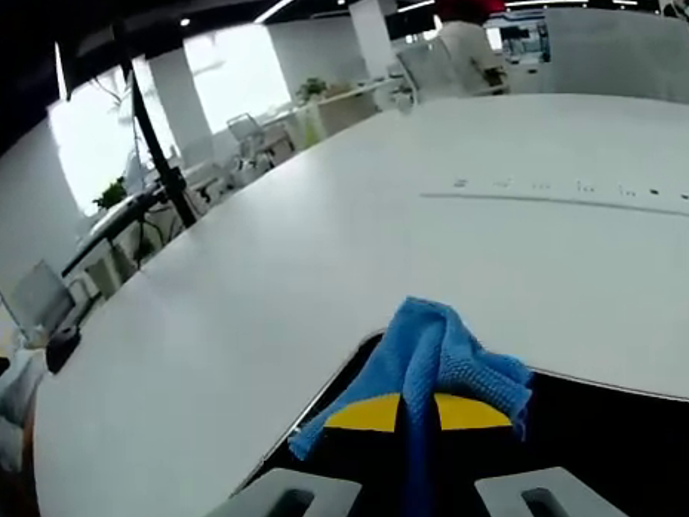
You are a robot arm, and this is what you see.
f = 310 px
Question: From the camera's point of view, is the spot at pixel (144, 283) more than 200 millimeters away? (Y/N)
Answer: Y.

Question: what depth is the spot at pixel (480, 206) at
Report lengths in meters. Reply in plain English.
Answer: In this image, the depth of the spot at pixel (480, 206) is roughly 0.252 meters.

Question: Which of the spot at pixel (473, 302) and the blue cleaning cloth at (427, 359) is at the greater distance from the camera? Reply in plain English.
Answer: When the spot at pixel (473, 302) and the blue cleaning cloth at (427, 359) are compared by camera distance, the farther is the spot at pixel (473, 302).

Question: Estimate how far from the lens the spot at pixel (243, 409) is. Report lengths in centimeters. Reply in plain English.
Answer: The spot at pixel (243, 409) has a depth from the camera of 16.6 centimeters.

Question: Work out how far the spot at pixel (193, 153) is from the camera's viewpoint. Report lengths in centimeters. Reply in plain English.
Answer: The distance from the camera to the spot at pixel (193, 153) is 406.2 centimeters.

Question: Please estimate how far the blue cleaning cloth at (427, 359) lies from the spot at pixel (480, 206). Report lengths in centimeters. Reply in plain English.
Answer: The distance separating the blue cleaning cloth at (427, 359) and the spot at pixel (480, 206) is roughly 18.3 centimeters.

